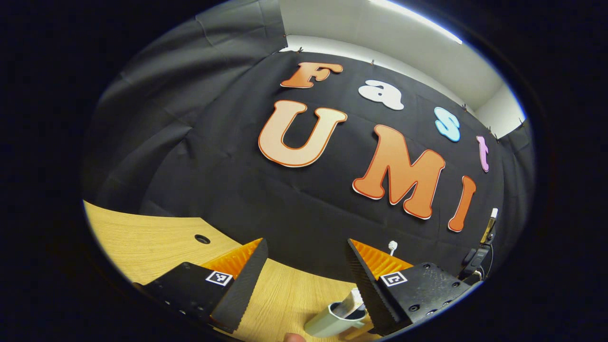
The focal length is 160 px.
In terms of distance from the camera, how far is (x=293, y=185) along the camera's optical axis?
552 millimetres

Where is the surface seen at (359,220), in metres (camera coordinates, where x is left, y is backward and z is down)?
(-0.194, -0.494, 0.179)

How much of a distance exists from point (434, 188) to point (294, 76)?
948 mm

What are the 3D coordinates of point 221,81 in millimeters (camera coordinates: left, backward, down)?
(537, -687, -685)

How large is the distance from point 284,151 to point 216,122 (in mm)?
432

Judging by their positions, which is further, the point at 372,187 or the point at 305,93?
the point at 305,93

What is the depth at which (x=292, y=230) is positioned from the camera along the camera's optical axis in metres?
0.52

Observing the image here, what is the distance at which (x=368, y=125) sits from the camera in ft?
1.85

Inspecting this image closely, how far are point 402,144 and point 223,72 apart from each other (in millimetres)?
1155

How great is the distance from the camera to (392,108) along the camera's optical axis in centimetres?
56.8

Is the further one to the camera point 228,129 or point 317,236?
point 228,129

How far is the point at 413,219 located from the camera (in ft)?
1.51

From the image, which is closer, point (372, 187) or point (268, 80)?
point (372, 187)

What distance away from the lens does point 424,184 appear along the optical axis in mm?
476

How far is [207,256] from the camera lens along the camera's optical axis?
0.31m

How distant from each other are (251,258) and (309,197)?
0.44m

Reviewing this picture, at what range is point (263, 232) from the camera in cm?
53.0

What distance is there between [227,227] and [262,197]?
22.5 cm

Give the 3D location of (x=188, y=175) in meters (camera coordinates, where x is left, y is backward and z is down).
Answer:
(0.561, -0.582, -0.004)

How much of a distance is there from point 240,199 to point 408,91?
42.15 inches

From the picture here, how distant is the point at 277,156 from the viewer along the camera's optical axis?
23.02 inches
